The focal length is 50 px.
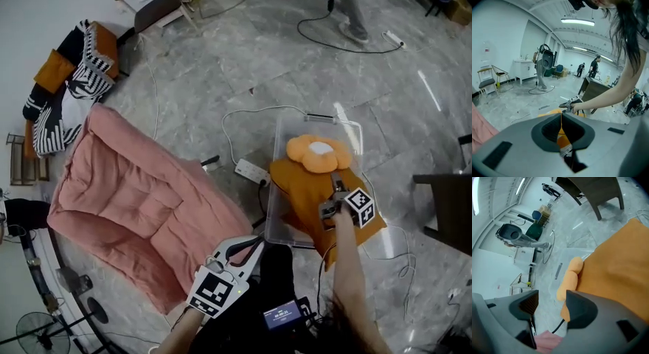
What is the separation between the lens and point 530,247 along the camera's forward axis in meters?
1.029

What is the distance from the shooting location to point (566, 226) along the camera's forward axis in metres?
0.885

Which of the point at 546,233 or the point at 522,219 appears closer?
the point at 546,233

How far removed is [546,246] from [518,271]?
1420 millimetres

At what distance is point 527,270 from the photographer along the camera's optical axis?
1.775 meters

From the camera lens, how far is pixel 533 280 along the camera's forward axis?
1.565m

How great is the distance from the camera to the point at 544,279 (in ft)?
3.524

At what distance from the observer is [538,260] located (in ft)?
5.047

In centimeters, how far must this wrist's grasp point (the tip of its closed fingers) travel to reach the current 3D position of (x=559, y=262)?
37.9

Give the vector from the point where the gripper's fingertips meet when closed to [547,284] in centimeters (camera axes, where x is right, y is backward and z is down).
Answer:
(-21.4, -84.9, 33.4)

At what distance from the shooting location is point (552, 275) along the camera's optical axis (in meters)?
0.916

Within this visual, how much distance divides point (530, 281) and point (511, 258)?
115.9cm

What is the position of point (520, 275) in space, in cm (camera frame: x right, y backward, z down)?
(-121.3, -130.9, 33.0)

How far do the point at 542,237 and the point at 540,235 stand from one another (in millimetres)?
453

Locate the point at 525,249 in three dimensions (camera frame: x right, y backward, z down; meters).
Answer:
(-1.186, -1.473, -0.569)

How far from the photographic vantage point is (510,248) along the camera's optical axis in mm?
1419

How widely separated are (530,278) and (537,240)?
1.836 metres

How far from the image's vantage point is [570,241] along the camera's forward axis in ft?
2.518

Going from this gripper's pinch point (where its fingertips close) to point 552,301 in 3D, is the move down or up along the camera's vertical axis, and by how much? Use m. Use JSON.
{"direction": "down", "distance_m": 0.566}

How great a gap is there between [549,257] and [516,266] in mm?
1423

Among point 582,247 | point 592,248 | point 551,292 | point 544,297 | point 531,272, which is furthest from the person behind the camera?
point 531,272

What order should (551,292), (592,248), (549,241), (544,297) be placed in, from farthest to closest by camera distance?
(549,241) > (544,297) > (592,248) > (551,292)

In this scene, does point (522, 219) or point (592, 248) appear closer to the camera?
point (592, 248)

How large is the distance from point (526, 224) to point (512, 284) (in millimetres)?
3311

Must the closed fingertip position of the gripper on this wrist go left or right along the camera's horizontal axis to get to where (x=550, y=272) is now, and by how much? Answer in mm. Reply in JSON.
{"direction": "left", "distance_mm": 178}

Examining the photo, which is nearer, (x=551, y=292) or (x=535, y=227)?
(x=551, y=292)

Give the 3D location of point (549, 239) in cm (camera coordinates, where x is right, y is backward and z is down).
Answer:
(-29.5, -131.3, -73.6)
